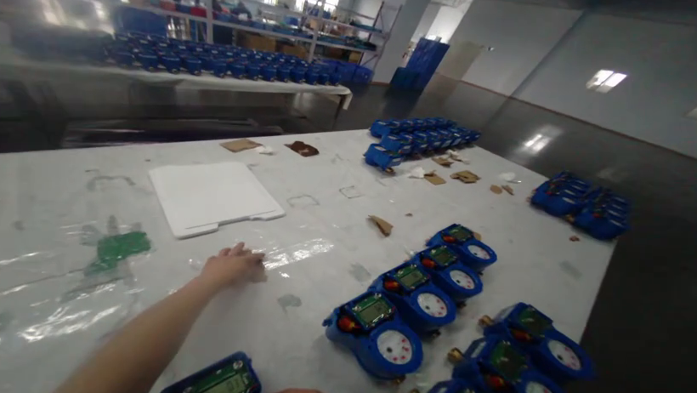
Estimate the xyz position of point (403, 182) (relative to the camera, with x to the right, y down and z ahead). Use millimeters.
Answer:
(215, -74, 1051)

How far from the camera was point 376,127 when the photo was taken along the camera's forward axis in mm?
1358

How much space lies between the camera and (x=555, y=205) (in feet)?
3.671

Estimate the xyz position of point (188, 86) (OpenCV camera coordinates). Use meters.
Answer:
(-0.935, -0.856, 1.475)

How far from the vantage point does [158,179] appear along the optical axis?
68.2 centimetres

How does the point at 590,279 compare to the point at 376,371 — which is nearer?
the point at 376,371

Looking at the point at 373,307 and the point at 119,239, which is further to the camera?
the point at 119,239

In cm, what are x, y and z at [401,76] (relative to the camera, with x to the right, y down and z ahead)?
(153.0, -466.6, 776.9)

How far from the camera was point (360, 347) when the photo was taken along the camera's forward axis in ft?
1.285

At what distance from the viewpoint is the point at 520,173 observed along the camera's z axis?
1507mm

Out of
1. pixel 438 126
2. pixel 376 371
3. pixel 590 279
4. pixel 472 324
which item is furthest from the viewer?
pixel 438 126

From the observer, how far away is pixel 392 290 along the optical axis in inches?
18.71

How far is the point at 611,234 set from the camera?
3.570 feet

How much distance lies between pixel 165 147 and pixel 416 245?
0.906m

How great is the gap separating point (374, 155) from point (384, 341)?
81.6 centimetres

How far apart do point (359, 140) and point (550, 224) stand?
3.082 feet

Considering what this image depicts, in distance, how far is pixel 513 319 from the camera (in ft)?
1.633

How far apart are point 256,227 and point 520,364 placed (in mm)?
581

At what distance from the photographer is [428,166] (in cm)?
120.8

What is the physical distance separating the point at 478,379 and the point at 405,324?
0.127 metres

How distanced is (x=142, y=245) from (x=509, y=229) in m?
1.082

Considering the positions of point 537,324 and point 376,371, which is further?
point 537,324

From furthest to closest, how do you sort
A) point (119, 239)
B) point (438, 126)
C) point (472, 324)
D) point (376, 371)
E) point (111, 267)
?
point (438, 126), point (472, 324), point (119, 239), point (111, 267), point (376, 371)
